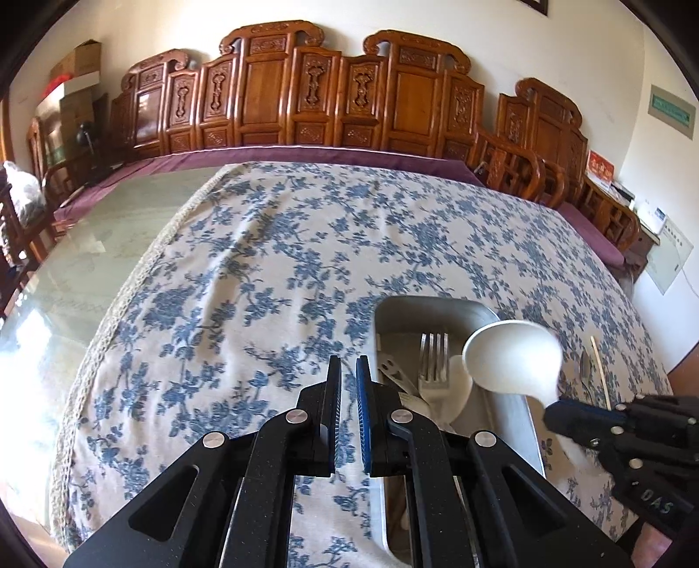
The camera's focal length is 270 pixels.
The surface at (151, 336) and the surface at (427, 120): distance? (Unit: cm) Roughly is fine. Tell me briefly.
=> About 133 centimetres.
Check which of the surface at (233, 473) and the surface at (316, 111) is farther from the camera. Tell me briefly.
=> That's the surface at (316, 111).
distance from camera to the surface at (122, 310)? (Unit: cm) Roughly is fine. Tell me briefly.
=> Close to 25 centimetres.
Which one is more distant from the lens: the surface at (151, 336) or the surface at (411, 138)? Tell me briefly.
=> Probably the surface at (411, 138).
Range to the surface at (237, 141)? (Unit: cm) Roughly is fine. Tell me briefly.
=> That's 108 centimetres.
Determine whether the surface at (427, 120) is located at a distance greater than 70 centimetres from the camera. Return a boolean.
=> True
